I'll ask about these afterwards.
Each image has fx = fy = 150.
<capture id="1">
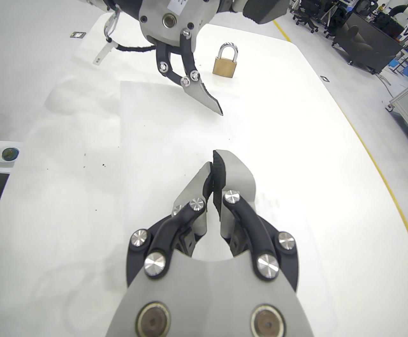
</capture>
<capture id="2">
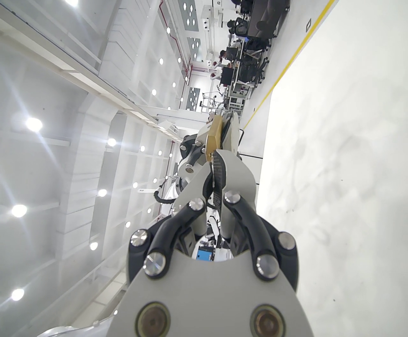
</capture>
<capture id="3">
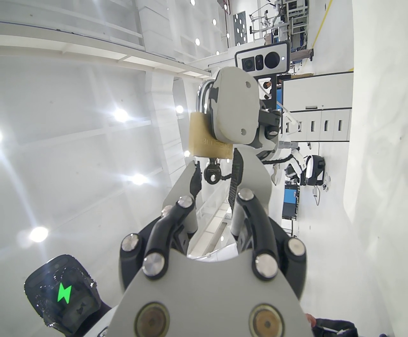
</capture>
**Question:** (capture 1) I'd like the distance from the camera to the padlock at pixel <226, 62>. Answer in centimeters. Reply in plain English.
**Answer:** The padlock at pixel <226, 62> has a depth from the camera of 30.7cm.

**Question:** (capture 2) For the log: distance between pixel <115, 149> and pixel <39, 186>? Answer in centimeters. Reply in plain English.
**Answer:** Pixel <39, 186> lies at a distance from pixel <115, 149> of about 185.0cm.

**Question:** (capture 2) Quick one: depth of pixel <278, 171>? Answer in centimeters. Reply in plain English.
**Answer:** The range from the camera to pixel <278, 171> is 38.0cm.

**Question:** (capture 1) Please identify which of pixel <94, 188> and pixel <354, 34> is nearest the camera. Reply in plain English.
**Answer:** Between pixel <94, 188> and pixel <354, 34>, the lens is nearest to pixel <94, 188>.

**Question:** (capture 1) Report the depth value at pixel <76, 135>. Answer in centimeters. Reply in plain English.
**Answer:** The range from the camera to pixel <76, 135> is 20.3cm.

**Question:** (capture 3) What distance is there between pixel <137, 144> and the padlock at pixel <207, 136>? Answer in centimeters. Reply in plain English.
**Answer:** From pixel <137, 144> to the padlock at pixel <207, 136> it is 395.4cm.

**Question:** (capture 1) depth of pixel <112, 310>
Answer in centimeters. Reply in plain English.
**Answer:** The distance between the lens and pixel <112, 310> is 12.2cm.

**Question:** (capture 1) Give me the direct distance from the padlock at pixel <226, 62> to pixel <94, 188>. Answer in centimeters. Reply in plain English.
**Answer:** The straight-line distance between the padlock at pixel <226, 62> and pixel <94, 188> is 31.9cm.

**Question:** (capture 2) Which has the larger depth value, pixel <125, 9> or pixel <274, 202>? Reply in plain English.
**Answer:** For pixel <125, 9> versus pixel <274, 202>, the deeper object is pixel <125, 9>.

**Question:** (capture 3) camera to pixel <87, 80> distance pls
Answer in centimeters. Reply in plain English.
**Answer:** Relative to the camera, pixel <87, 80> sits at a depth of 283.1cm.

